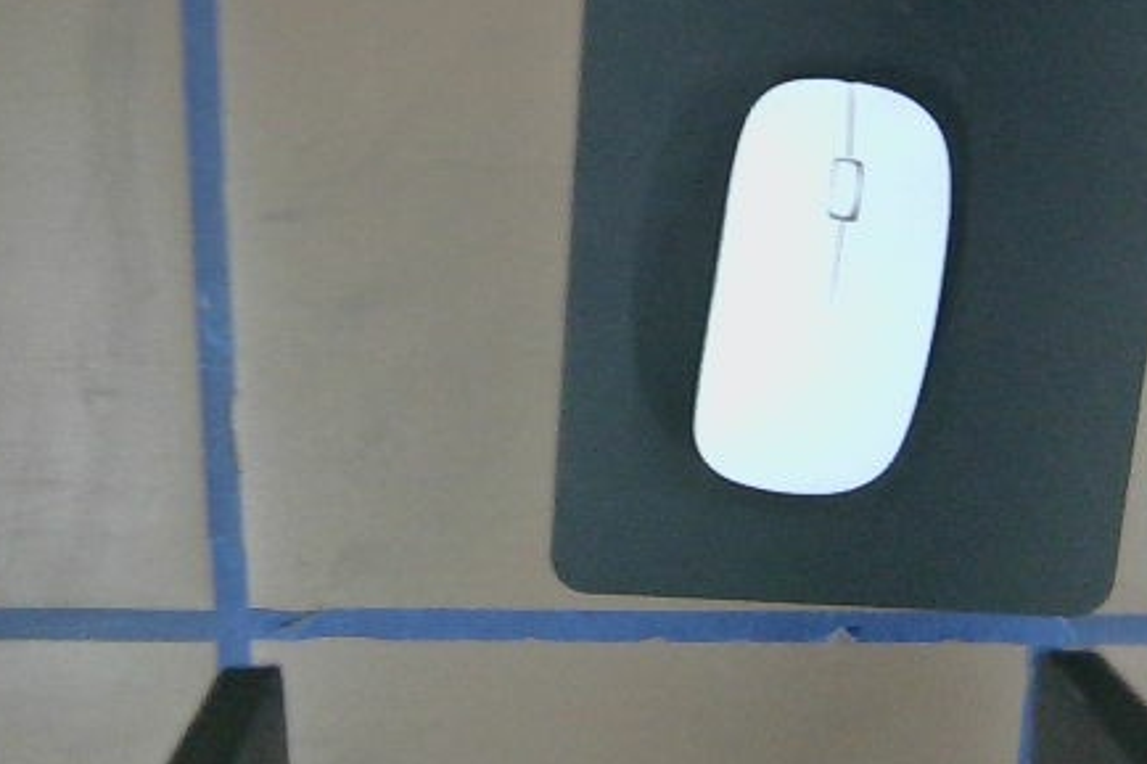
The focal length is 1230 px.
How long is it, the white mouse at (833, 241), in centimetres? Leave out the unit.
11.2
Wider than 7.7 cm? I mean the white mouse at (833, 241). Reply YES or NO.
NO.
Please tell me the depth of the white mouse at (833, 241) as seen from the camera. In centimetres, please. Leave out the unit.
31.7
